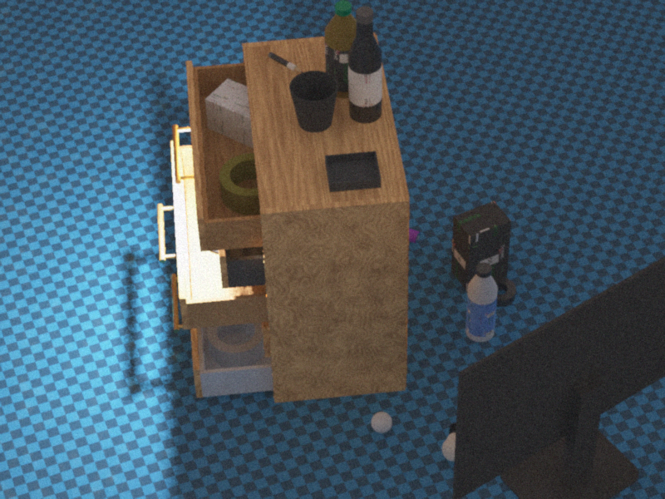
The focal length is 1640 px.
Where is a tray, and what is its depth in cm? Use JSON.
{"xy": [352, 171], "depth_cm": 289.9}
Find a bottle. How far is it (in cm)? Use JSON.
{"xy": [365, 71], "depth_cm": 290.5}
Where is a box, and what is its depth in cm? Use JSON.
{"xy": [480, 242], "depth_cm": 330.5}
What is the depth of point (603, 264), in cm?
343.9
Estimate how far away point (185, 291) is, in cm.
301.4
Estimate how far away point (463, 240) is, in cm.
331.6
